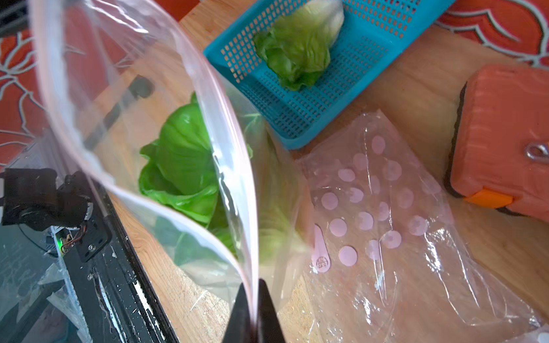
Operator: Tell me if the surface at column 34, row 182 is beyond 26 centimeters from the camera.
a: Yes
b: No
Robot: a: Yes
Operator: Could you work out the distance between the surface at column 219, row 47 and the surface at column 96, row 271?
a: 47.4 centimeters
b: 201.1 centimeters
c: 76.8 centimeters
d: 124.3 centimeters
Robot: a: 47.4 centimeters
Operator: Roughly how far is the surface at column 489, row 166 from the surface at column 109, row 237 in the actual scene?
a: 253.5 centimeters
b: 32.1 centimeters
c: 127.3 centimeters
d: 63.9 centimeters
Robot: d: 63.9 centimeters
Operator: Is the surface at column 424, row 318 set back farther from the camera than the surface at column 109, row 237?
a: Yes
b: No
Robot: b: No
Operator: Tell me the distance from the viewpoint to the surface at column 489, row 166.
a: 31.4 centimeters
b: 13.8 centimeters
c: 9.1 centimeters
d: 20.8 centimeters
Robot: a: 31.4 centimeters
